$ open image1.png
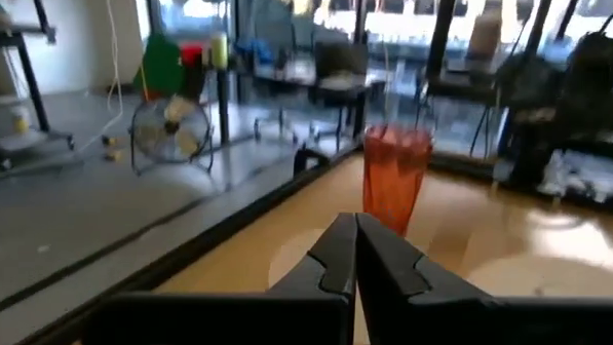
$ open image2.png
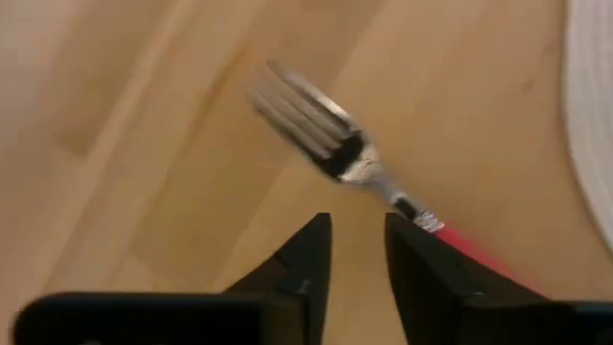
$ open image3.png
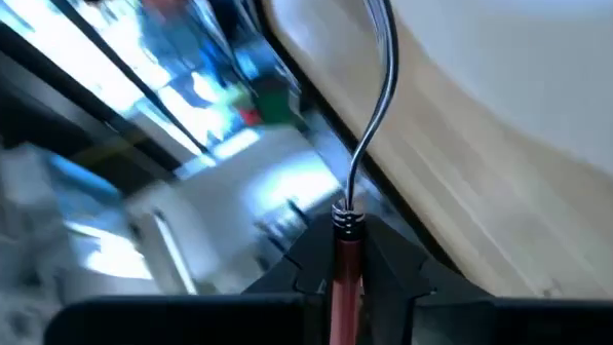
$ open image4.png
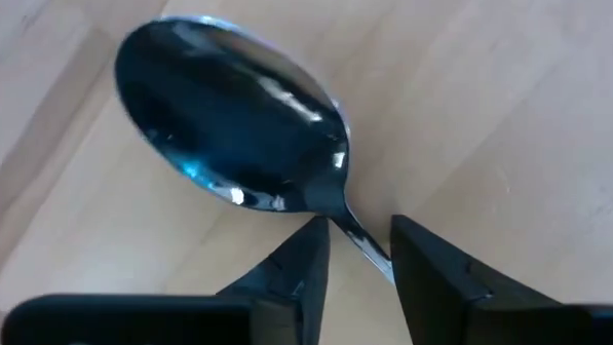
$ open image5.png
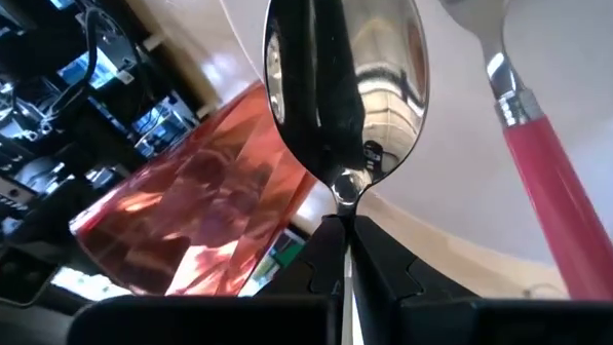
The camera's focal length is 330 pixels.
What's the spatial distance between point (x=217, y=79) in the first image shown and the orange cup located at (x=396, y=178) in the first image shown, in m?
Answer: 2.8 metres
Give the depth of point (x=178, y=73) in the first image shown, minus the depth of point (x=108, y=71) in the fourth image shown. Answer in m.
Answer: 2.8 metres
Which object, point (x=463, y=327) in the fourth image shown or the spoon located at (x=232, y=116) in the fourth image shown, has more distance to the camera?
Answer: The spoon located at (x=232, y=116) in the fourth image shown
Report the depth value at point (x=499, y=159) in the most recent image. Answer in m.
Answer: 0.2 metres
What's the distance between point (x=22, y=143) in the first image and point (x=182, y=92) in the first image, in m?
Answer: 1.3 metres
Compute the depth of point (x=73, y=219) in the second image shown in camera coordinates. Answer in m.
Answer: 0.2 metres
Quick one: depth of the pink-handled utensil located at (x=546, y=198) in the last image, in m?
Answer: 0.1 metres
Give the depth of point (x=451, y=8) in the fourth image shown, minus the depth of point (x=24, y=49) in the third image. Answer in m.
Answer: -3.0 metres
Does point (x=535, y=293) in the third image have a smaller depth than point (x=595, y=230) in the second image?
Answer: No
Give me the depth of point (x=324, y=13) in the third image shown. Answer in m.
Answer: 0.4 metres
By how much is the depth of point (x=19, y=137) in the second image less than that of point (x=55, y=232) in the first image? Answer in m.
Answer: 1.7 metres
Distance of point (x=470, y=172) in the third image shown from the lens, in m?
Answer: 0.3 metres
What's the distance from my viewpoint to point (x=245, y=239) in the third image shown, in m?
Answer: 3.9 metres
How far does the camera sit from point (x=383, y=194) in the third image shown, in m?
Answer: 0.5 metres
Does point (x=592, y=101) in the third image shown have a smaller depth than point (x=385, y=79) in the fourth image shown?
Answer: No
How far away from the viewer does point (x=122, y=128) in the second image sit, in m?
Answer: 0.2 metres
